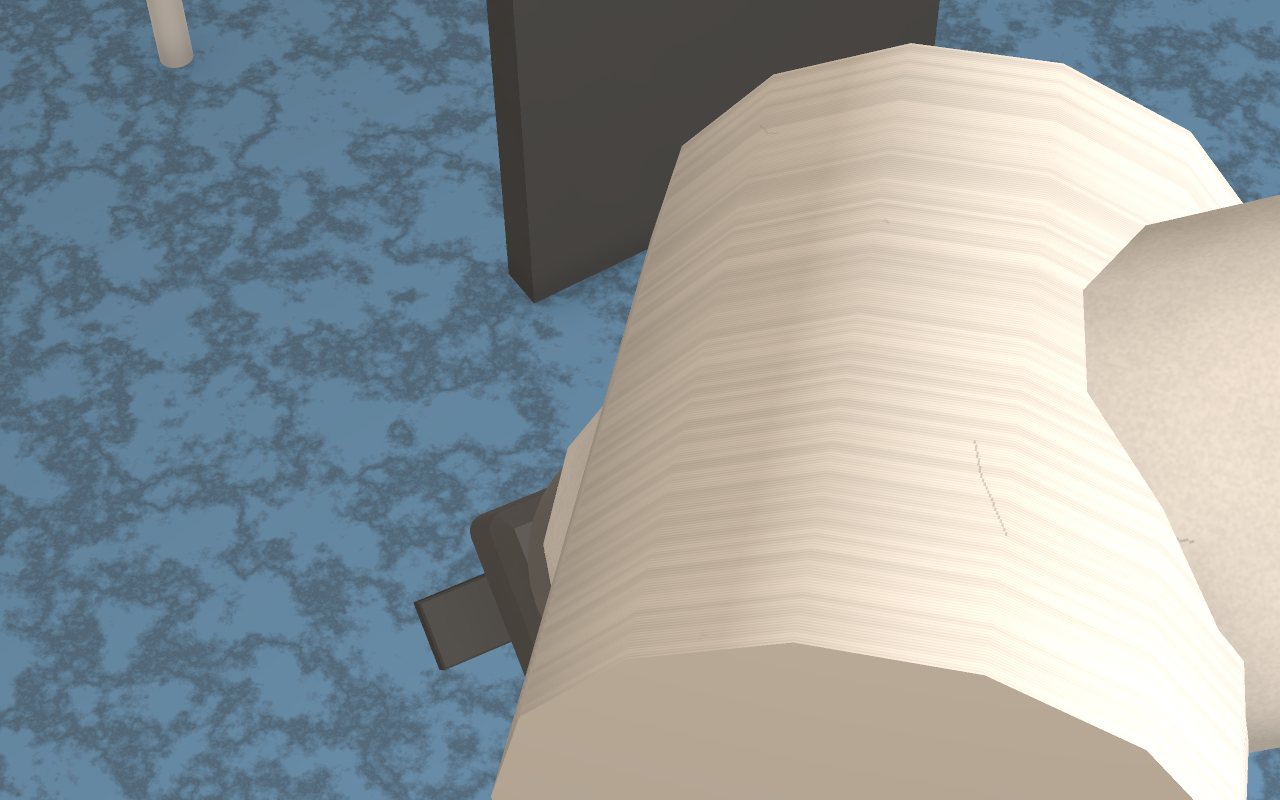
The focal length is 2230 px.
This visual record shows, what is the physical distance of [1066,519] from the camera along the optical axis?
290mm

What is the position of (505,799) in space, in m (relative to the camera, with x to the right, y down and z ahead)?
(-0.019, 0.057, 0.318)

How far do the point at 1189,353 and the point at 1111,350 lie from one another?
11 millimetres

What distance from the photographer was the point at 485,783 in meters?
1.412

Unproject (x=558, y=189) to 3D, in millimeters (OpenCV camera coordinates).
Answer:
(-59, -152, 1604)

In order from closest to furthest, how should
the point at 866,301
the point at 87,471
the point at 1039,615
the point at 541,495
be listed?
the point at 1039,615, the point at 866,301, the point at 541,495, the point at 87,471

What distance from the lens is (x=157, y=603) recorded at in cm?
150.6

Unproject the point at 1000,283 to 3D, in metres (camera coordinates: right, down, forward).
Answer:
(0.051, -0.016, 0.312)

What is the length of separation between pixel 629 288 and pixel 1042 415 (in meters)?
1.394

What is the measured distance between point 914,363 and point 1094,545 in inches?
1.37

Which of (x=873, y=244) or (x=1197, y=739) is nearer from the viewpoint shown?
(x=1197, y=739)

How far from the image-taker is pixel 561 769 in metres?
0.308

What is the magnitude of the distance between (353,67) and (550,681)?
1605 millimetres

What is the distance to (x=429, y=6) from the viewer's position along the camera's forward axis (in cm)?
190.6

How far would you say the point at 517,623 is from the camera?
47.7 cm

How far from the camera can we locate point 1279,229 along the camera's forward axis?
315 mm

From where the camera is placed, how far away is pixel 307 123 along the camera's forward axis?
1.812 m

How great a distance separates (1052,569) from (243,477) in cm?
133.3

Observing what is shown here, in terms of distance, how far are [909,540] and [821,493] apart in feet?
0.043

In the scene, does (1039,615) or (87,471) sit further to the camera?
(87,471)

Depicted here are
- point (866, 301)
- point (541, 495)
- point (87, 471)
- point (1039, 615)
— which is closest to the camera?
point (1039, 615)

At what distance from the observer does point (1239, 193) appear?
1748mm

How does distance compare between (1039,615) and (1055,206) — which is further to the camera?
(1055,206)
